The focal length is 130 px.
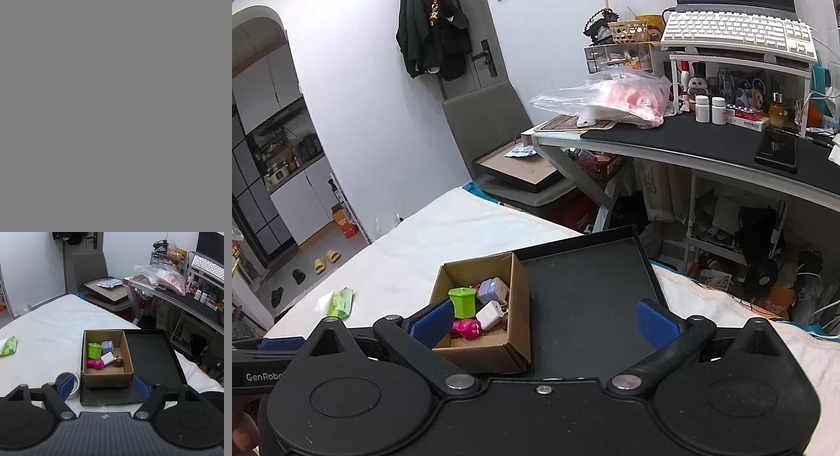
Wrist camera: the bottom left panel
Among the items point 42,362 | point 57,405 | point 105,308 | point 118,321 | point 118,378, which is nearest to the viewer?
point 57,405

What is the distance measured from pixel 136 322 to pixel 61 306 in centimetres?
56.4

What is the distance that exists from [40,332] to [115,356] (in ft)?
1.290

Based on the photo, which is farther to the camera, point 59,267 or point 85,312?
point 59,267

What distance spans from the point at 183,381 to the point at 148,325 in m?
0.616

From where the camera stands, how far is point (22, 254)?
36.24 inches

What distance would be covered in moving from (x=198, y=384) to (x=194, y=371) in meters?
0.065

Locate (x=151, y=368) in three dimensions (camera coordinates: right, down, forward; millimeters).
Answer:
(155, 93, 482)

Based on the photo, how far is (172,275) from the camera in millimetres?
507

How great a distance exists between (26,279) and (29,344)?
3.992 ft

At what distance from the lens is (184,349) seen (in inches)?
32.98

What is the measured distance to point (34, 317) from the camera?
0.660 meters

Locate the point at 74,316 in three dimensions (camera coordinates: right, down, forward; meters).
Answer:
(-0.209, -0.156, 0.683)

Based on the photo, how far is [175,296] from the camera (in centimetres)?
50.0

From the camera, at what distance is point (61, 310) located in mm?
721

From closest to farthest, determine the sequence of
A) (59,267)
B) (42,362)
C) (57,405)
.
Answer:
1. (57,405)
2. (42,362)
3. (59,267)

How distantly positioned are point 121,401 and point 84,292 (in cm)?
88.5

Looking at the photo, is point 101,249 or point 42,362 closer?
point 42,362

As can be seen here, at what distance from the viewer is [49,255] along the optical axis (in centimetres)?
120.7

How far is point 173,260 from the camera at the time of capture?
1.960 ft

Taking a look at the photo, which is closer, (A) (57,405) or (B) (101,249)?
(A) (57,405)

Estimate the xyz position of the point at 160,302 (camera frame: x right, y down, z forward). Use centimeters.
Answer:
(34.7, -29.3, 82.7)

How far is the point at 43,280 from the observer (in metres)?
1.353
